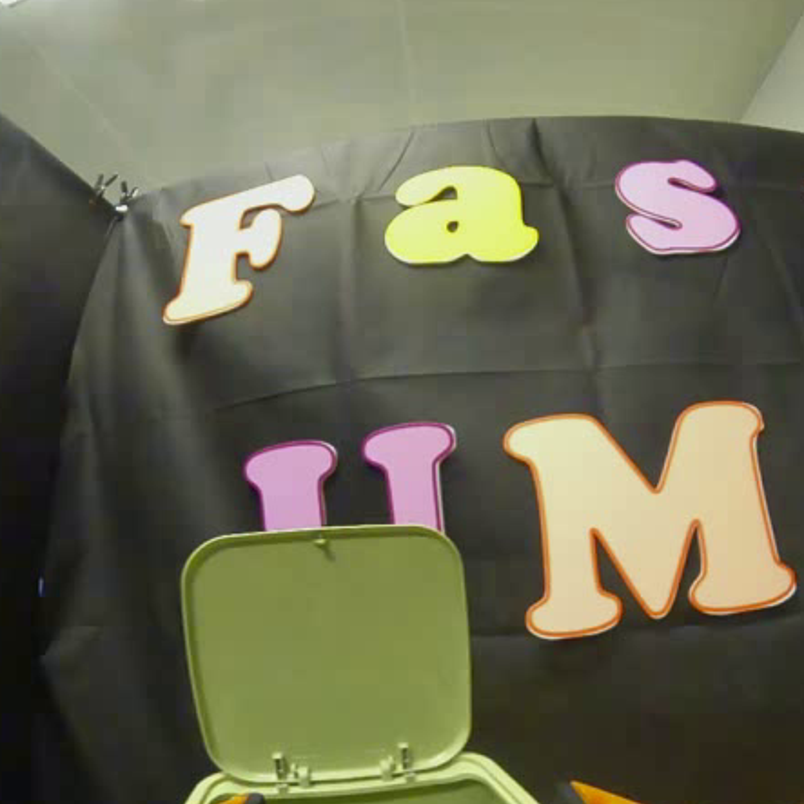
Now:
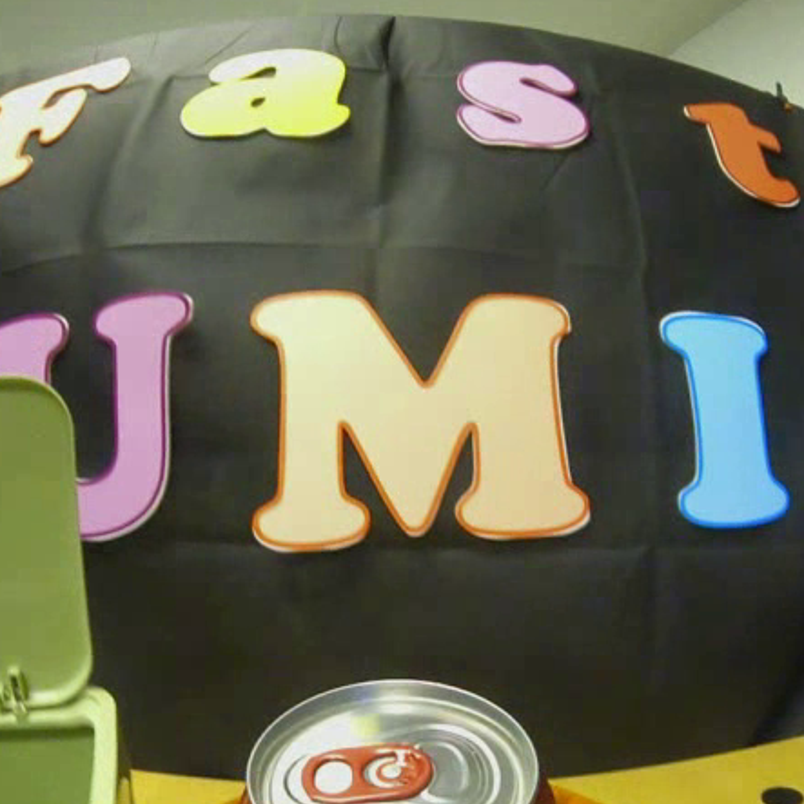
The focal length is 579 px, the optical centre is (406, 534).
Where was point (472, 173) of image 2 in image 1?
[655, 285]
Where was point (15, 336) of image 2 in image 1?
[281, 461]
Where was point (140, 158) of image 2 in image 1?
[361, 287]
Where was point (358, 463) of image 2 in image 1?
[609, 562]
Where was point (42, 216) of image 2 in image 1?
[284, 345]
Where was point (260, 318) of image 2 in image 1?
[512, 442]
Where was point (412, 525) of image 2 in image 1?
[656, 609]
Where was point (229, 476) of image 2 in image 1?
[499, 580]
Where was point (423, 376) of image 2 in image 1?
[653, 483]
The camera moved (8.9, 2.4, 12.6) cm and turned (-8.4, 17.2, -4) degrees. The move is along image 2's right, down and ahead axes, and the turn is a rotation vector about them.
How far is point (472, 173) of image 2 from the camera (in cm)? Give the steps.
Match in image 1: (655, 285)
Lens distortion: too large to triangulate
Depth by eye ≈ 56.8 cm
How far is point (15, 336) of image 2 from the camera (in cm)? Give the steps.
Match in image 1: (281, 461)
Lens distortion: too large to triangulate
Depth by eye ≈ 54.1 cm
